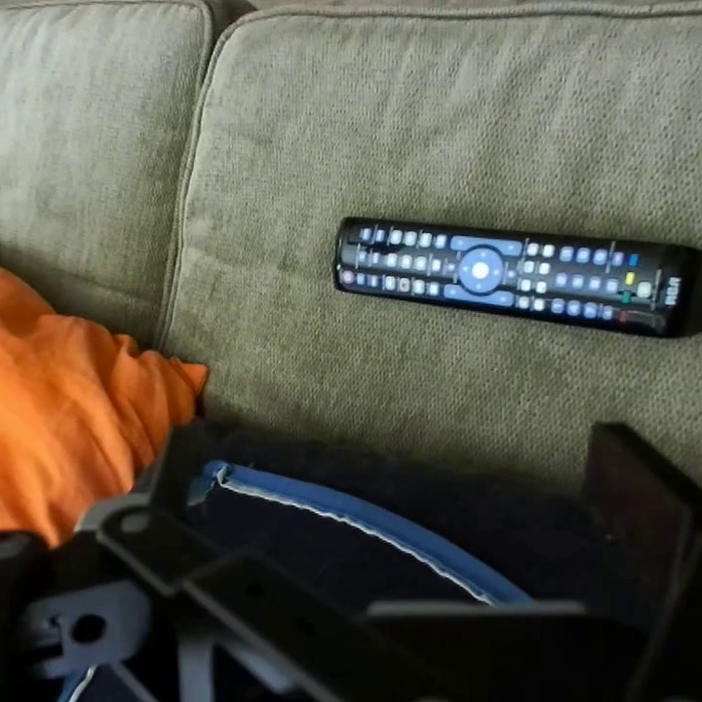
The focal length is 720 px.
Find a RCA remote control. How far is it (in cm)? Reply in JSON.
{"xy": [604, 284], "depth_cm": 35.9}
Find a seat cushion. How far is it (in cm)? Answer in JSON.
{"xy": [599, 120], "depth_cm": 37.9}
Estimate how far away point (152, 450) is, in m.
0.508
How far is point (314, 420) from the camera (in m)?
0.489
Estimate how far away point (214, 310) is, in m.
0.535
